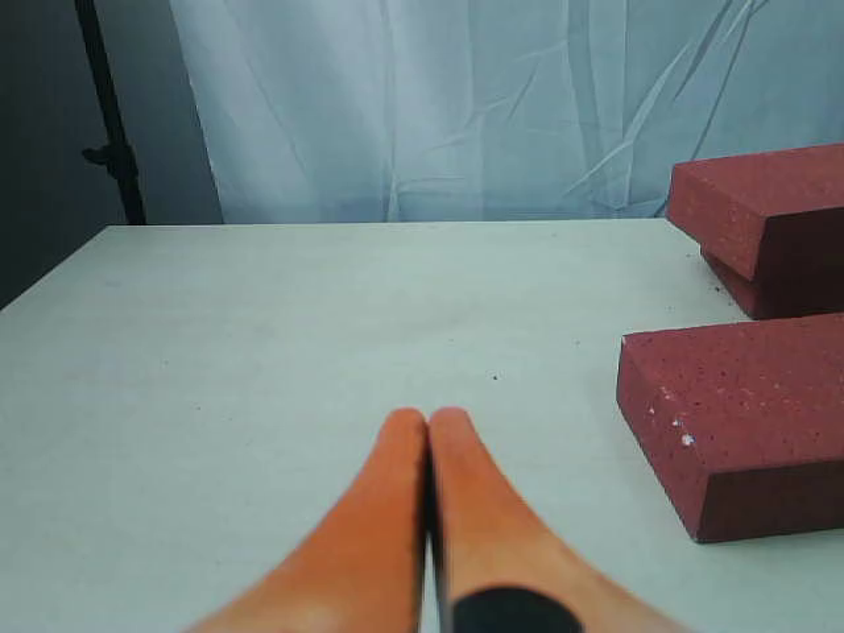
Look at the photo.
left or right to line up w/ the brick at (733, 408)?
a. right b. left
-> a.
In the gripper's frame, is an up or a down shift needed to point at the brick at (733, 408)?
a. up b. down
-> b.
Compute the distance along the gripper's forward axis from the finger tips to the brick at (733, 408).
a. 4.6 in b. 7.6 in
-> b.
